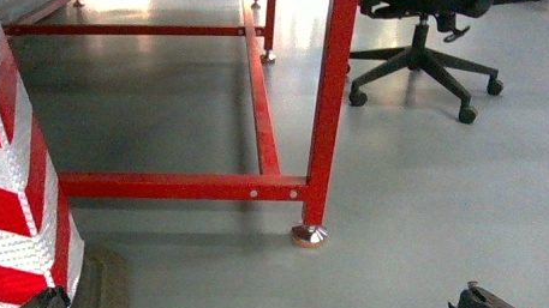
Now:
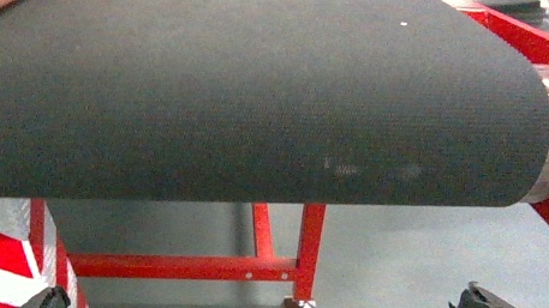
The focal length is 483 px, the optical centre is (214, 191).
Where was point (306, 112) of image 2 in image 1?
out of view
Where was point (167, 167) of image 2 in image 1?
out of view
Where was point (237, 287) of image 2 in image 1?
[240, 217]
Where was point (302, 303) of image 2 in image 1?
[312, 229]
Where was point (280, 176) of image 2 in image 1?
out of view
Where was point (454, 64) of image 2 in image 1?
out of view
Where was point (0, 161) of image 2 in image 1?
out of view
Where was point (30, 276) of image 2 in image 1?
out of view
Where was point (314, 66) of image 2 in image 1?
out of view
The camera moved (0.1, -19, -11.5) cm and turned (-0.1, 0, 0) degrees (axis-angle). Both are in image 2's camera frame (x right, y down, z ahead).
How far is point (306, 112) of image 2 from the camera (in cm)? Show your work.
In image 1: out of view, so can't triangulate
Depth: about 26.0 cm
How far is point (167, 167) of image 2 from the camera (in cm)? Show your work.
In image 1: out of view, so can't triangulate
Depth: about 26.4 cm
